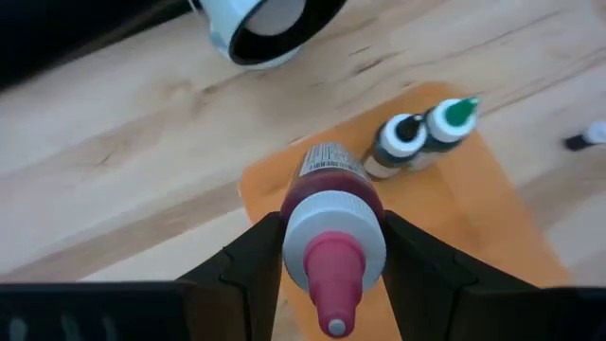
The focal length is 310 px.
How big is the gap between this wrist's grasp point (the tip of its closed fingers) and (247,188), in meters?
0.202

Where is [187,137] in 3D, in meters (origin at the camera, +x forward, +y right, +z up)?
(0.312, -0.119, 0.037)

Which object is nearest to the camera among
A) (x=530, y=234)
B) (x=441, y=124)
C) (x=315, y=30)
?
(x=441, y=124)

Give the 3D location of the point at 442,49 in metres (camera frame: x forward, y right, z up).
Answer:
(0.325, 0.147, 0.132)

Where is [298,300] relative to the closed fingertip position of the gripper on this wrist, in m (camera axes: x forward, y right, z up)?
(0.168, -0.016, -0.096)

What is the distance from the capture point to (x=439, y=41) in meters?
0.327

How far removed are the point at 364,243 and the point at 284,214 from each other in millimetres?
29

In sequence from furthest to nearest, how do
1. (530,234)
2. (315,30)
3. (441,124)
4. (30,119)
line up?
1. (30,119)
2. (530,234)
3. (315,30)
4. (441,124)

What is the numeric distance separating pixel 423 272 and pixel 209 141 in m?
0.276

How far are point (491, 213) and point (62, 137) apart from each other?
438 mm

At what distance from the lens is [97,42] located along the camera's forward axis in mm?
330

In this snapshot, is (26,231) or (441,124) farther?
(26,231)

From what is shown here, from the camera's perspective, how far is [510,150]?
30.1 cm

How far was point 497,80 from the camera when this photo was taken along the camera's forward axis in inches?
12.45

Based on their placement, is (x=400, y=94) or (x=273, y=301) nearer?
(x=273, y=301)

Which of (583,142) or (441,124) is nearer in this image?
(441,124)

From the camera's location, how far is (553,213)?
28.7 centimetres

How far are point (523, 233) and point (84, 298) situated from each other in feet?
1.121

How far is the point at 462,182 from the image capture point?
0.295 m

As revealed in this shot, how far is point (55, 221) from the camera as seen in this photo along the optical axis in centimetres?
29.9

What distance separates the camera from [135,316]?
0.035 metres

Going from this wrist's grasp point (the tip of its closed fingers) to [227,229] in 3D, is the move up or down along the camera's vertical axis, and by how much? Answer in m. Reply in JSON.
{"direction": "down", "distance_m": 0.034}

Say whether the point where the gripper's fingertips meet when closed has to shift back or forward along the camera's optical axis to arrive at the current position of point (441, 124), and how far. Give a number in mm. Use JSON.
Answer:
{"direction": "forward", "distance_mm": 97}

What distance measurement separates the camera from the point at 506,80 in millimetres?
316

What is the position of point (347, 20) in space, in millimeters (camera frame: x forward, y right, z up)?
(335, 47, 168)

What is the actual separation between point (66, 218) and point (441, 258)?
0.352 m

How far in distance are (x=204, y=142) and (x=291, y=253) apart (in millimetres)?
253
